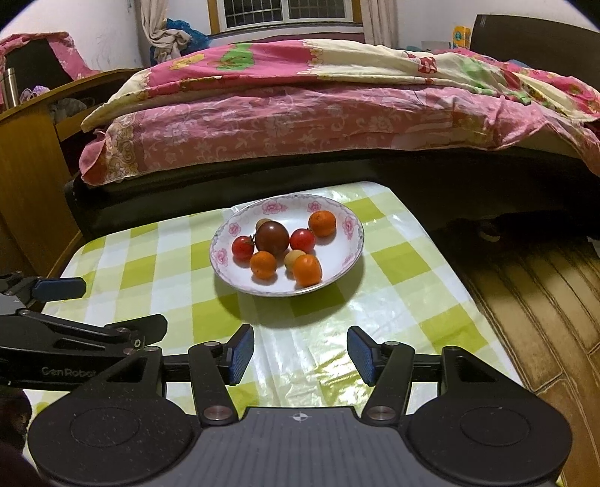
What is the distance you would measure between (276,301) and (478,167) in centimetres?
47.3

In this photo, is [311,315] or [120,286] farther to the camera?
[120,286]

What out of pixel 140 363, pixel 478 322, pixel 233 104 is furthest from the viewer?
pixel 233 104

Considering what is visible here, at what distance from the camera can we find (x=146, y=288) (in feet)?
1.059

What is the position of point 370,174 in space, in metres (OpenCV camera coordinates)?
(0.114, -0.152, 0.440)

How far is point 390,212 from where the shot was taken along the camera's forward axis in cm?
38.5

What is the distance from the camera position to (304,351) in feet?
0.821

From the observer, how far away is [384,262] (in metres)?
0.320

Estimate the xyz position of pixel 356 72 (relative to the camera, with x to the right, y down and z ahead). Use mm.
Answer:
(92, -328, 385)

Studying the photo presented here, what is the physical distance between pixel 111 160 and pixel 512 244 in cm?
106.5

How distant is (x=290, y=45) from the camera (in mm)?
390

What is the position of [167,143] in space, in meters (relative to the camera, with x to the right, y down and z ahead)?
(-0.213, -0.190, 0.370)

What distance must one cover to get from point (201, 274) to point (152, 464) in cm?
32.1

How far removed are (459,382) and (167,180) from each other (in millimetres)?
473

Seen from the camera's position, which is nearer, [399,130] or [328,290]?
[328,290]

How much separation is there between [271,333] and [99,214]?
0.391 metres

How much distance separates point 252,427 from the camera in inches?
1.97

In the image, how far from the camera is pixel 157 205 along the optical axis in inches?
16.31

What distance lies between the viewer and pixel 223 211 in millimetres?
413

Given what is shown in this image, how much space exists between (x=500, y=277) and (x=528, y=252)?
0.669ft

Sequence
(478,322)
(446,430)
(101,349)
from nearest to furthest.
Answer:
(446,430) < (101,349) < (478,322)

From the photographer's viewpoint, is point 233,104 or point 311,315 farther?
point 233,104

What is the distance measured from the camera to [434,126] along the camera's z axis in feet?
1.302
